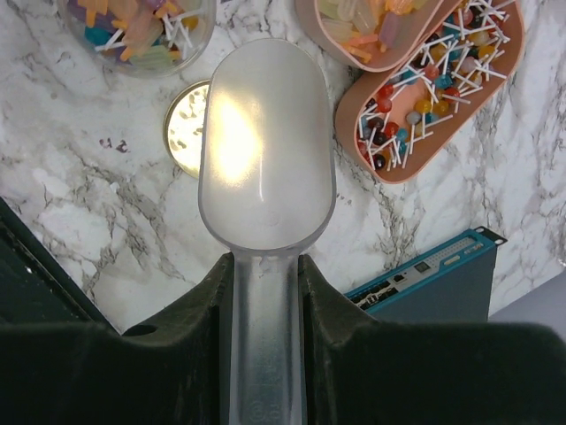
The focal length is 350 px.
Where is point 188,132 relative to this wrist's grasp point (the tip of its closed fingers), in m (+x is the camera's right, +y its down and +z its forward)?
(-0.071, -0.085, 0.125)

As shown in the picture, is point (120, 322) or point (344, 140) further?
point (120, 322)

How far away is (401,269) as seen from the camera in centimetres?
46.1

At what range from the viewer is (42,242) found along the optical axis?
11.01 inches

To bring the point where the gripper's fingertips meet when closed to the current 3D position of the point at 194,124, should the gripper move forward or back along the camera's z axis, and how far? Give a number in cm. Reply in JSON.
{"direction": "forward", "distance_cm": 12.4}

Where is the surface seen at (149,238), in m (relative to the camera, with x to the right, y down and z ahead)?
(-0.124, 0.021, 0.313)

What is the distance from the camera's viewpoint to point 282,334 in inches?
4.91

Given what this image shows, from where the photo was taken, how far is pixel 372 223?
0.412 metres

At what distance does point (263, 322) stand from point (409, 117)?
0.292 metres

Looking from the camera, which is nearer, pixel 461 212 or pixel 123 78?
pixel 123 78

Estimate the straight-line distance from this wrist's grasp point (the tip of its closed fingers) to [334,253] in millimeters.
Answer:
270

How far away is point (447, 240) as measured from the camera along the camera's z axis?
1.578 feet

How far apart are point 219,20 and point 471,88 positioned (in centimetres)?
25.1

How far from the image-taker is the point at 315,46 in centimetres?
29.2

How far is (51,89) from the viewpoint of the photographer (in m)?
0.237

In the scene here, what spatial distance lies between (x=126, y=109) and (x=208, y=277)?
20.1cm

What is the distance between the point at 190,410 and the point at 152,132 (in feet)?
0.813

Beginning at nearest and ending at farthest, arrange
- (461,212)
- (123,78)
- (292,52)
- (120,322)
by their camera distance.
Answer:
(292,52) < (123,78) < (120,322) < (461,212)

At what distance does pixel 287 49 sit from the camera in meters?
0.171

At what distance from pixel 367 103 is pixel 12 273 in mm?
337

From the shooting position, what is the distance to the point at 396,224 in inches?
16.85

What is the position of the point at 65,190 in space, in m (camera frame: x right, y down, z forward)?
(-0.173, -0.019, 0.269)

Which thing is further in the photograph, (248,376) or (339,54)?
(339,54)

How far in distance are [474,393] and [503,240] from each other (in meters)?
0.513

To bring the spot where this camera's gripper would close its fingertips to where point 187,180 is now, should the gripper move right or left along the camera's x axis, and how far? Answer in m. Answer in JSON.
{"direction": "left", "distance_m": 0.080}

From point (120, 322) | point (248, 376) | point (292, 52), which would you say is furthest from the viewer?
point (120, 322)

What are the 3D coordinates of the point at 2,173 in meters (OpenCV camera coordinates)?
(-0.206, -0.030, 0.248)
